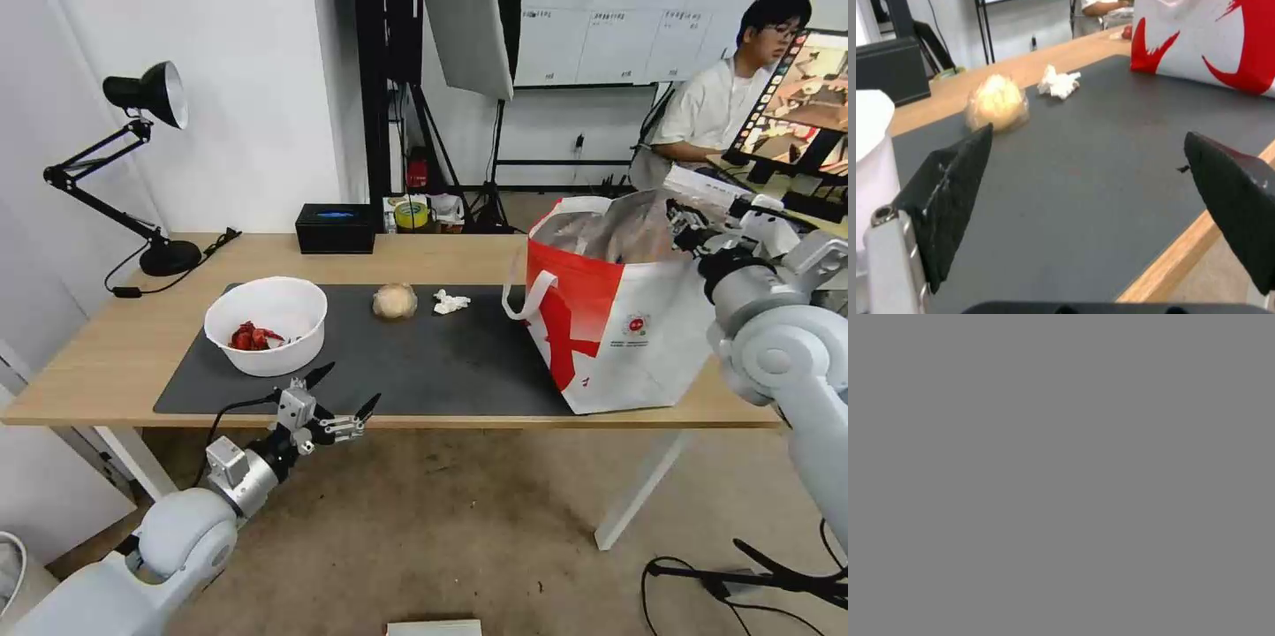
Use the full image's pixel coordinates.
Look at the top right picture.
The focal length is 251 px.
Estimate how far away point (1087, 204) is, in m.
0.242
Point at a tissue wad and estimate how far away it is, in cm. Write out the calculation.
Pixel: (1059, 83)
Opposite edges: (1042, 78), (1076, 88)
Size in pixels = √((1076 − 1042)² + (88 − 78)²) = 35 px
True size ≈ 6.5 cm
Distance from the camera = focal length × true size / size in pixels = 251 × 6.5 / 35 = 46.6 cm
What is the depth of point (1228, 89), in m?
0.397
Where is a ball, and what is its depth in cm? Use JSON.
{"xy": [997, 102], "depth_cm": 35.0}
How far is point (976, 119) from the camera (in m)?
0.351
